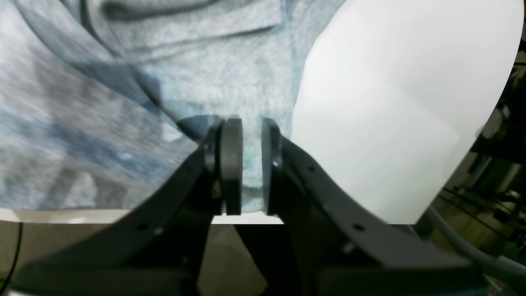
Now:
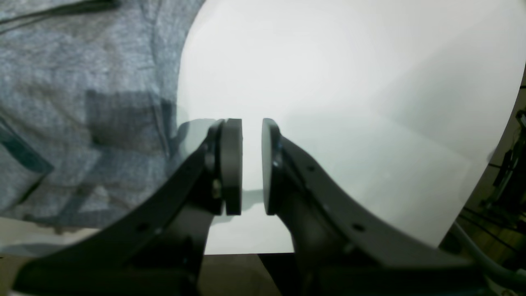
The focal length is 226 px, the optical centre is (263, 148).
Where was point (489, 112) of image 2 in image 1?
[483, 89]
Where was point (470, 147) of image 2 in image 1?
[460, 126]
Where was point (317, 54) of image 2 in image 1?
out of view
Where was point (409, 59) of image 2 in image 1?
[413, 16]
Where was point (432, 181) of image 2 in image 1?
[419, 159]
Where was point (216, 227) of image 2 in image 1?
hidden
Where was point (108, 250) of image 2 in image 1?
on the gripper
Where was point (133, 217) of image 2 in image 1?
on the gripper
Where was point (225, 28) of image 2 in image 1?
out of view
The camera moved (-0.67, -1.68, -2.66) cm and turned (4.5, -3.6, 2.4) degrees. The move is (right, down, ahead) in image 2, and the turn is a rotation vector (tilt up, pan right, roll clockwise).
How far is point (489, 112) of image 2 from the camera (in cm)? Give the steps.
In image 1: (483, 89)
Lens distortion: small
Without the rotation = (483, 89) rotated by (-4.5, 3.6, -2.4) degrees = (505, 95)
Disparity in y = 95 − 112 = -17 px
Pixels from centre = 95 − 148 = -53 px
Depth = (focal length × move down − pixels from centre × move ahead) ÷ disparity = (226 × (-1.68) − (-53) × (-2.66)) ÷ (-17) = (-379.68 − 140.98) ÷ (-17) = -520.66 ÷ (-17) = 30.6 cm
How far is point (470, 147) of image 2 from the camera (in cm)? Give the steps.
In image 1: (460, 126)
Lens distortion: small
Without the rotation = (460, 126) rotated by (-4.5, 3.6, -2.4) degrees = (484, 134)
Disparity in x = 484 − 470 = 14 px
Pixels from centre = 484 − 263 = 221 px
Depth = (focal length × move right − pixels from centre × move ahead) ÷ disparity = (226 × (-0.67) − 221 × (-2.66)) ÷ 14 = (-151.42 − (-587.86)) ÷ 14 = 436.44 ÷ 14 = 31.2 cm
